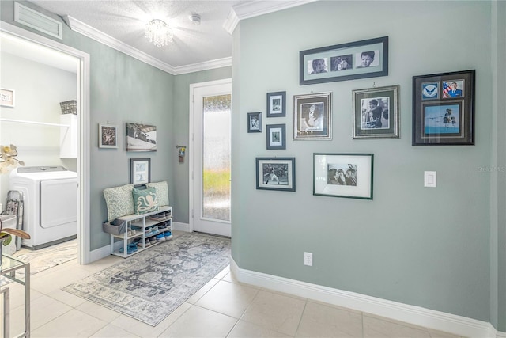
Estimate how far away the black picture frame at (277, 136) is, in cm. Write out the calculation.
Edges: (276, 124), (276, 149)
Physical size ≈ 23.5 cm
Size in pixels = 149 - 124 = 25 px
Focal length ≈ 240 px
Distance from the camera = focal length * physical size / size in pixels = 240 * 23.5 / 25 = 225.6 cm
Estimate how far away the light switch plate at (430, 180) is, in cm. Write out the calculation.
Edges: (430, 170), (430, 187)
Physical size ≈ 12.3 cm
Size in pixels = 187 - 170 = 17 px
Distance from the camera = focal length * physical size / size in pixels = 240 * 12.3 / 17 = 173.6 cm
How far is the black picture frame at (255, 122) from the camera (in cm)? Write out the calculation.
Edges: (254, 112), (254, 132)
Physical size ≈ 19.8 cm
Size in pixels = 132 - 112 = 20 px
Distance from the camera = focal length * physical size / size in pixels = 240 * 19.8 / 20 = 237.6 cm
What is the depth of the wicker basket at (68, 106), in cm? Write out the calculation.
Edges: (59, 105), (77, 105)
Physical size ≈ 28.0 cm
Size in pixels = 77 - 59 = 18 px
Distance from the camera = focal length * physical size / size in pixels = 240 * 28.0 / 18 = 373.3 cm
